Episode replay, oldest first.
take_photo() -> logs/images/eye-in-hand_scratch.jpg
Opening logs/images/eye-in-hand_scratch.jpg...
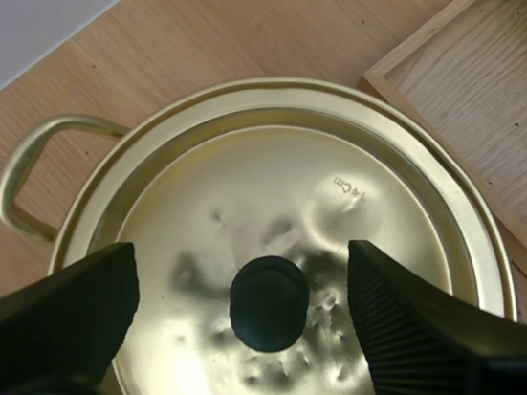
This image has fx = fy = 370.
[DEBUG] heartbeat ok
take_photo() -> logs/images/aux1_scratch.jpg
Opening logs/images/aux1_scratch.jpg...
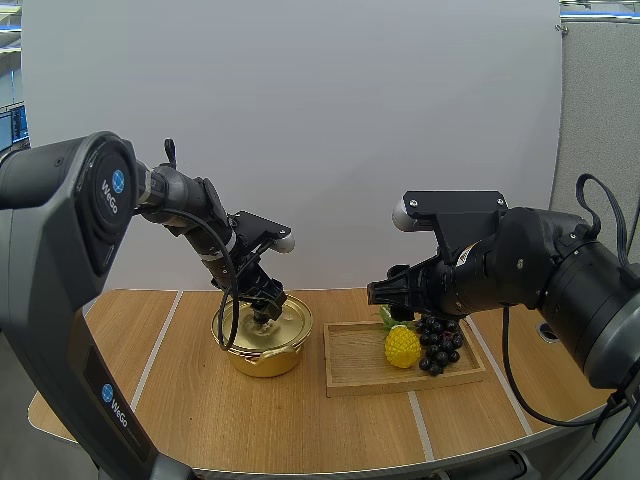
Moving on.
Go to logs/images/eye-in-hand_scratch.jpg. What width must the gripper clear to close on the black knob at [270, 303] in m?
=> 0.024 m
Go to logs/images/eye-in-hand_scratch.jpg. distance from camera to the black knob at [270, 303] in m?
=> 0.109 m
